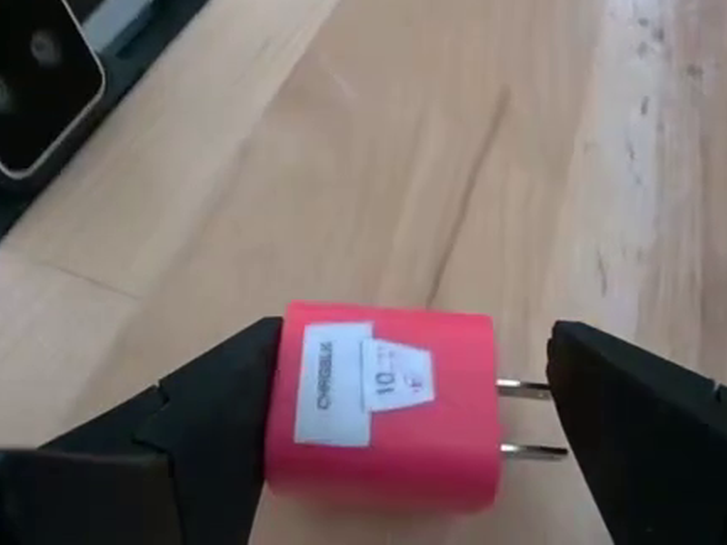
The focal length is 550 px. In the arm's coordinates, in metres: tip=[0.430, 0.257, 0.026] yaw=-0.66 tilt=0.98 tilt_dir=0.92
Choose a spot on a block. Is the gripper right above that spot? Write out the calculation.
Block: pixel (419, 359)
Where the gripper would land: (412, 337)
Error right in the image ~ -0.001 m
Error up in the image ~ -0.012 m
Image right, in the arm's axes = (cos(yaw), sin(yaw)) = (cos(-0.66), sin(-0.66)) = (0.790, -0.613)
Image up, in the arm's axes = (-sin(yaw), cos(yaw)) = (0.613, 0.790)
Move = error right * image right + error up * image up = -0.001 * (0.790, -0.613) + (-0.012) * (0.613, 0.790) = (-0.008, -0.009) m
Target = tip + move = (0.430, 0.257) + (-0.008, -0.009) = (0.422, 0.248) m
Distance to move = sqrt((-0.008)**2 + (-0.009)**2) = 0.012 m
Lined up (within 0.02 m)? 0.012 < 0.02, so yes
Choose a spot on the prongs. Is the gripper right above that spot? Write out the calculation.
Prongs: pixel (529, 451)
Where the gripper would land: (412, 337)
Error right in the image ~ 0.022 m
Error up in the image ~ -0.021 m
Image right, in the arm's axes = (cos(yaw), sin(yaw)) = (cos(-0.66), sin(-0.66)) = (0.790, -0.613)
Image up, in the arm's axes = (-sin(yaw), cos(yaw)) = (0.613, 0.790)
Move = error right * image right + error up * image up = 0.022 * (0.790, -0.613) + (-0.021) * (0.613, 0.790) = (0.005, -0.030) m
Target = tip + move = (0.430, 0.257) + (0.005, -0.030) = (0.435, 0.227) m
Distance to move = sqrt(0.005**2 + (-0.030)**2) = 0.030 m
Lined up (within 0.02 m)? 0.030 >= 0.02, so no
